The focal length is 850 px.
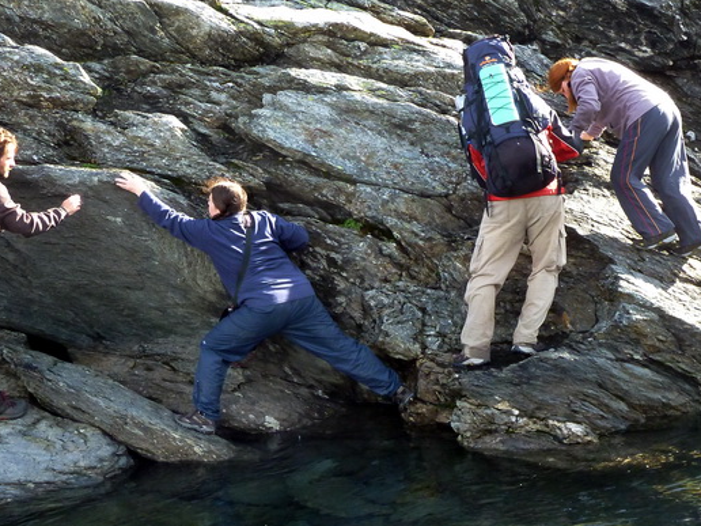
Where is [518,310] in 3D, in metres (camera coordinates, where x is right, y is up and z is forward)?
(2.39, -0.68, 12.24)

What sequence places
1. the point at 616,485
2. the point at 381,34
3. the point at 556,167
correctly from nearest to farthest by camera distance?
the point at 616,485 → the point at 556,167 → the point at 381,34

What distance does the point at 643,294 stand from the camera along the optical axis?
11237 millimetres

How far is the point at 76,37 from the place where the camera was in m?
13.2

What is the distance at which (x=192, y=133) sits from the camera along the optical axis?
1283 cm

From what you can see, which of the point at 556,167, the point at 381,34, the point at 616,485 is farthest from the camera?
the point at 381,34

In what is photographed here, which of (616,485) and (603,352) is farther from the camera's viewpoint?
(603,352)

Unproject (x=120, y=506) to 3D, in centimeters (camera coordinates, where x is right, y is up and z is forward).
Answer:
(-279, -294, 1006)

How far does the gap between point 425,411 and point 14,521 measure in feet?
17.9

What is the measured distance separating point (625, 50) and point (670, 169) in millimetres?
4608

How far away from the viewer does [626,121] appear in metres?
11.8

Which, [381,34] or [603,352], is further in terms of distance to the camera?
[381,34]

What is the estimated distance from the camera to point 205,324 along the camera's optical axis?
508 inches

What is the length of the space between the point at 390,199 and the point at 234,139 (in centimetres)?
263

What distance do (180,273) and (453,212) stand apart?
4.11 metres

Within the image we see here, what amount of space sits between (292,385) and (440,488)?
3.85m

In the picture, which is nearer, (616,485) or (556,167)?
(616,485)

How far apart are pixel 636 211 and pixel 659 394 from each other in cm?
250

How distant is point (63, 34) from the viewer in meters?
13.1

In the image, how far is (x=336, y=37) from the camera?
14.1m

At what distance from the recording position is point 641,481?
9217 millimetres

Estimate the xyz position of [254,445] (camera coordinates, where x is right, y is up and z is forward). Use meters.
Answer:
(-1.35, -2.57, 11.85)

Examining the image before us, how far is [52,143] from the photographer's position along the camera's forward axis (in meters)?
12.3
